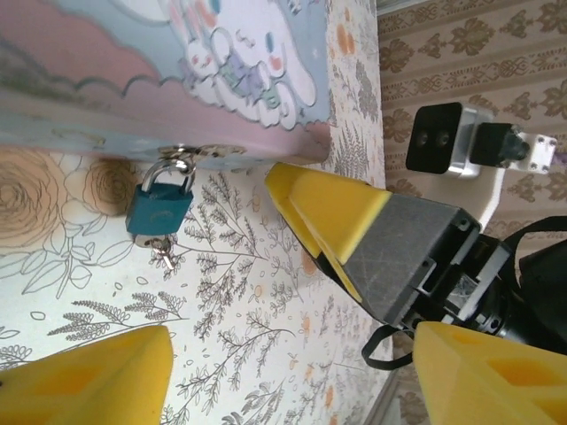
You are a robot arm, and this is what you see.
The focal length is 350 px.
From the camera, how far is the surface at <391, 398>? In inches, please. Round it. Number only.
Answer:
24
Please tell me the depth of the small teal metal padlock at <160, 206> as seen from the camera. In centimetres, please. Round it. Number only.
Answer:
15
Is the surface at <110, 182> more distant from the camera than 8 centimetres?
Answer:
yes
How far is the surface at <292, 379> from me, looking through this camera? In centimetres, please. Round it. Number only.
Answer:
30
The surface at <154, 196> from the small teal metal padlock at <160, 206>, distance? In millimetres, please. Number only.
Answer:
5
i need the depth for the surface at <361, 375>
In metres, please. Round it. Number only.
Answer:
0.47
